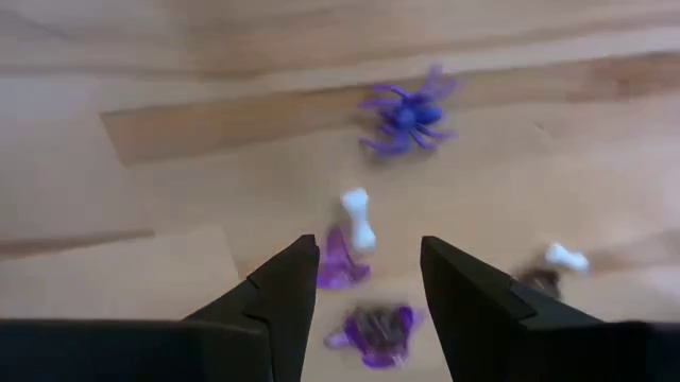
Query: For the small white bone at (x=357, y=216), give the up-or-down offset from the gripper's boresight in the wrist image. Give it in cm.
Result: up by 0.5 centimeters
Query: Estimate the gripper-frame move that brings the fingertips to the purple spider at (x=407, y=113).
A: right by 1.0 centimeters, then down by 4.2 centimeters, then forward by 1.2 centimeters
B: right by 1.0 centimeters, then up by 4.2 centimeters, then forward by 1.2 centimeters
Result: B: right by 1.0 centimeters, then up by 4.2 centimeters, then forward by 1.2 centimeters
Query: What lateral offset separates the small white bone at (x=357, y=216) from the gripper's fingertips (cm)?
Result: left by 0.5 centimeters
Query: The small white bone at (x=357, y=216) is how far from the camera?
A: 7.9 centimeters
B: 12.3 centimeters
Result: B: 12.3 centimeters
